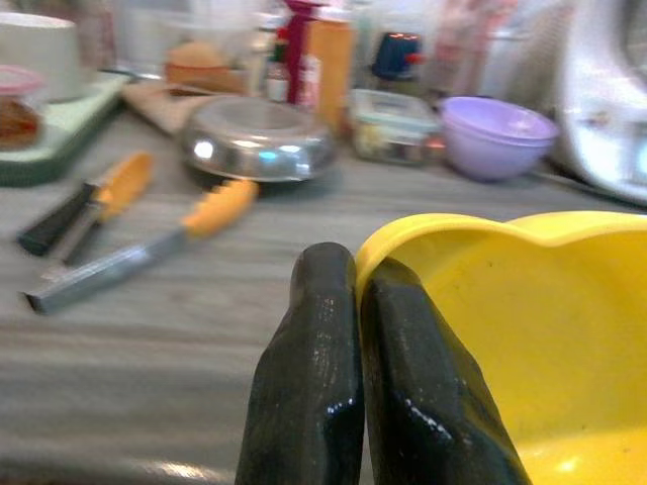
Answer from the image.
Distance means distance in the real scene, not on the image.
> How far is the point at (164, 185) to the point at (248, 220)? No need to be exact.
I get 98 millimeters.
> How far is the point at (368, 181) to the point at (492, 158)? No need to be exact.
I get 149 millimeters.
> How far is the point at (325, 260) to the point at (343, 344)? No need to be exact.
I get 27 millimeters.
> Hey, which is nearer the camera, the point at (164, 185) or the point at (201, 289)?
It looks like the point at (201, 289) is nearer.
